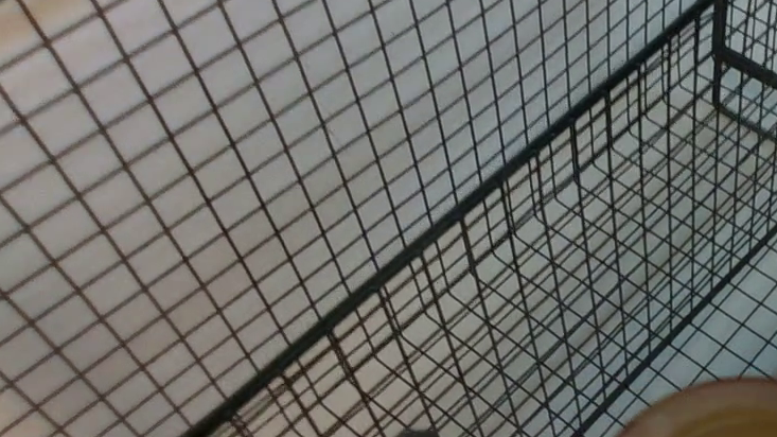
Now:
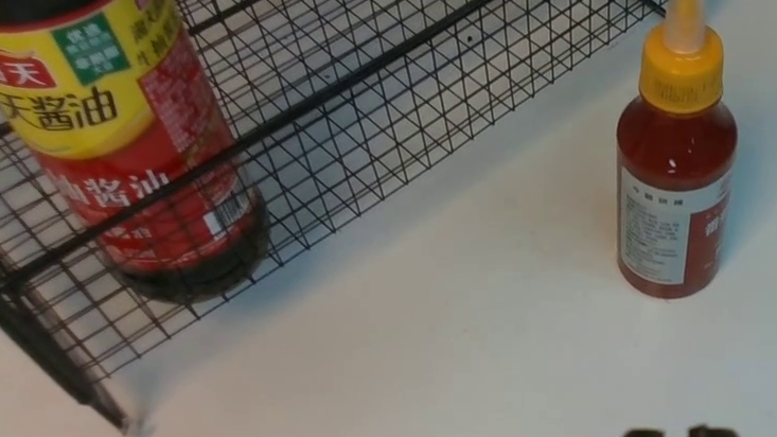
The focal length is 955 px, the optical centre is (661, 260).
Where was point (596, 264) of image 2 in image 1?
out of view
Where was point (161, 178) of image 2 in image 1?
out of view
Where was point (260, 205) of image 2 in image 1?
out of view
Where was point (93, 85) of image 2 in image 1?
out of view
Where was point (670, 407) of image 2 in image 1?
out of view
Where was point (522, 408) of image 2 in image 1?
out of view
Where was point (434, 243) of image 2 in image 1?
out of view
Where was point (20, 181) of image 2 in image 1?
out of view
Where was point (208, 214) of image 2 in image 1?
out of view
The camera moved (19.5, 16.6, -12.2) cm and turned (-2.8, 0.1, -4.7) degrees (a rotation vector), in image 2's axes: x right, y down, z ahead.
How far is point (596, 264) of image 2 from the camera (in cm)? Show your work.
In image 1: out of view, so can't triangulate
Depth by eye: about 48.4 cm
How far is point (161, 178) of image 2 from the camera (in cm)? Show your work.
In image 1: out of view, so can't triangulate
Depth by eye: about 34.5 cm
